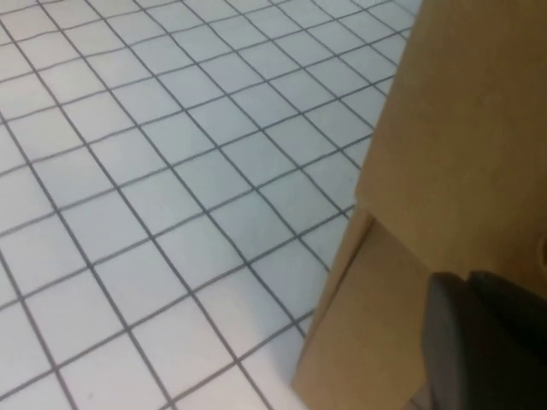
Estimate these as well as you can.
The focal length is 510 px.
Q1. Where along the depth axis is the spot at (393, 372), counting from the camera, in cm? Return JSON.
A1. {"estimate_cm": 19.8}

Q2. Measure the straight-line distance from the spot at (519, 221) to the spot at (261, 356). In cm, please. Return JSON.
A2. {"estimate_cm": 20.4}

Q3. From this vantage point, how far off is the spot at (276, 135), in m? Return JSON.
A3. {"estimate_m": 0.430}

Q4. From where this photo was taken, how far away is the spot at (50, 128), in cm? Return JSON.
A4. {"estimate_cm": 40.7}

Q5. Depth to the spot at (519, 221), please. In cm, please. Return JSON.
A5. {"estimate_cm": 12.2}

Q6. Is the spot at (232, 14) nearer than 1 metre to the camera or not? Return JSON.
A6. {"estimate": true}

